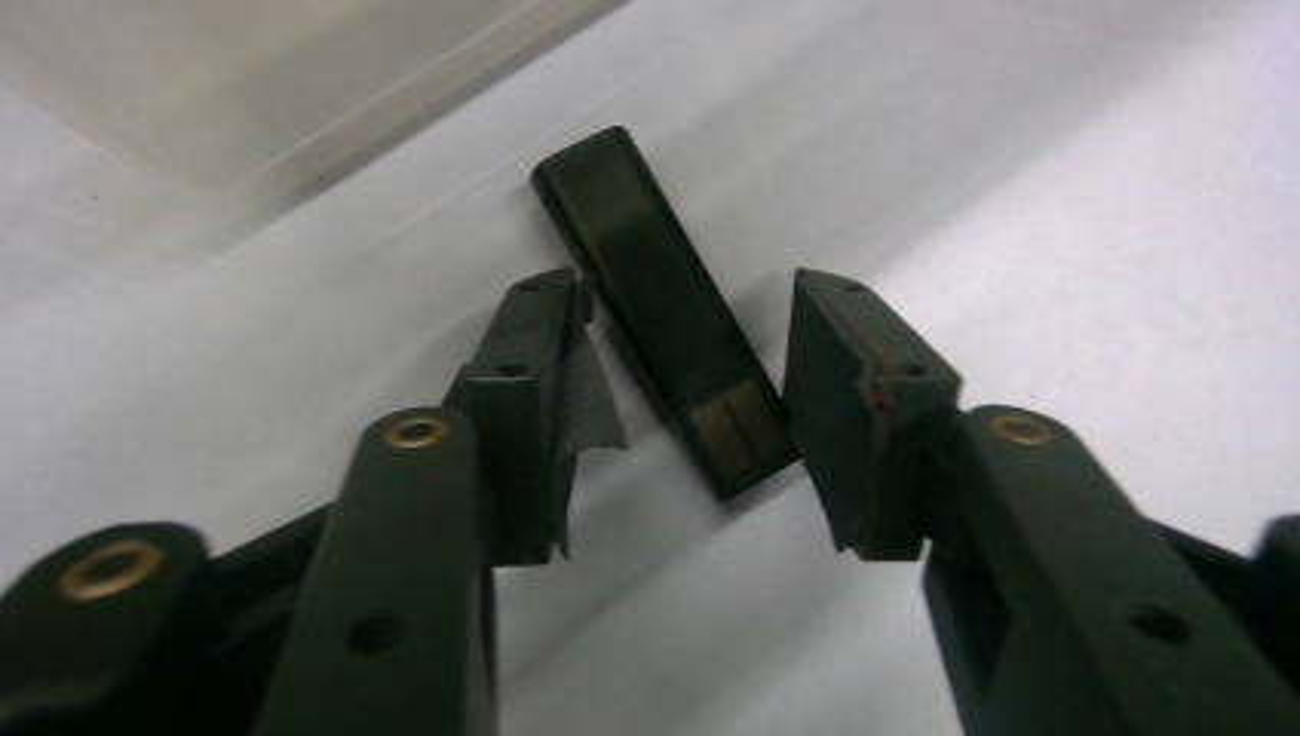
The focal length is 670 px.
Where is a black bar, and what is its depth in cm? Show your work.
Pixel: (666, 308)
Opposite edges: (572, 144), (763, 481)
Size in pixels = √((763 - 572)² + (481 - 144)²) = 387 px
Actual size ≈ 6.1 cm
Distance from the camera = focal length × actual size / size in pixels = 670 × 6.1 / 387 = 10.6 cm
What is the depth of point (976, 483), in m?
0.060
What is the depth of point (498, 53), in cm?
11.9
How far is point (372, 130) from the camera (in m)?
0.115
